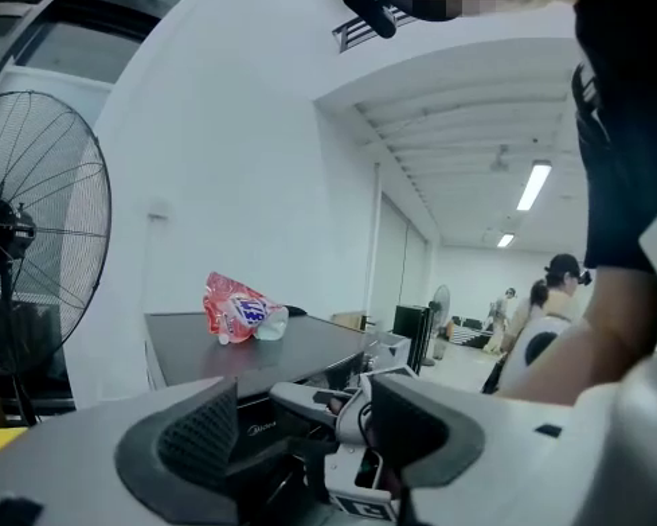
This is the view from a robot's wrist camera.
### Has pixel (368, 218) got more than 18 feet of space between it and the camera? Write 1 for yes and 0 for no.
0

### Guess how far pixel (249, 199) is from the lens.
3.5 feet

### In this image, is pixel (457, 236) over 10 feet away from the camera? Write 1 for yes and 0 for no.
1

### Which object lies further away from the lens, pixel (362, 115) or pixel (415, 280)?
Pixel (415, 280)

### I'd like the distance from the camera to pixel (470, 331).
14.4 feet

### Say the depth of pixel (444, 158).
7.4 feet

